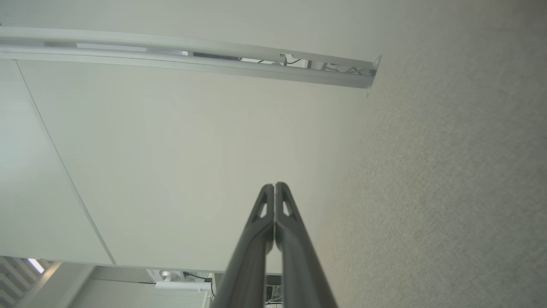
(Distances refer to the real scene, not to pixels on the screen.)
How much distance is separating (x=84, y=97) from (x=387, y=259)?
0.84 metres

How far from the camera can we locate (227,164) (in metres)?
0.75

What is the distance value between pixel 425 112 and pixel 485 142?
7.0cm

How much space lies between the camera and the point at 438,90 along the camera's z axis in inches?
7.34

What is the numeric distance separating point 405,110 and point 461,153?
9.2cm

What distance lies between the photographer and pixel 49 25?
0.52 meters

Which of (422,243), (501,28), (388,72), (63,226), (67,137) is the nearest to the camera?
(501,28)

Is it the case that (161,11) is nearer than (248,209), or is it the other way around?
(161,11)

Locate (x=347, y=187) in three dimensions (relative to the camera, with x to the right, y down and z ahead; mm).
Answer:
(133, 28, 377)

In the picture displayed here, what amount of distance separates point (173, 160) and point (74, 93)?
33.2 centimetres

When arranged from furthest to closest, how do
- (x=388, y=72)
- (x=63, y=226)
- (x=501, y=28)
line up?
(x=63, y=226) → (x=388, y=72) → (x=501, y=28)

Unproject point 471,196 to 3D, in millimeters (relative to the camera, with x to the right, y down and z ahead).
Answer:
(144, 19, 148)

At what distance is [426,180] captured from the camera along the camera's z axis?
19.2 centimetres

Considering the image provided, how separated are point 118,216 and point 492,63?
110.6cm

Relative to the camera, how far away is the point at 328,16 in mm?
516

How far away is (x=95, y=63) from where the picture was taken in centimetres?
56.5

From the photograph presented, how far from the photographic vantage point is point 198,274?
1384 millimetres

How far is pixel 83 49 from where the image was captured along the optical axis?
54.7cm

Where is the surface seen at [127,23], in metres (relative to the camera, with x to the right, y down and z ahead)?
(-0.377, -0.383, 0.524)

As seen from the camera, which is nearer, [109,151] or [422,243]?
[422,243]

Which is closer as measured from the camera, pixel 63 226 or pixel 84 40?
pixel 84 40

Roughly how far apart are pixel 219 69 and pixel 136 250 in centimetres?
91.0

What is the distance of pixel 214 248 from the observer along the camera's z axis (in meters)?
1.00
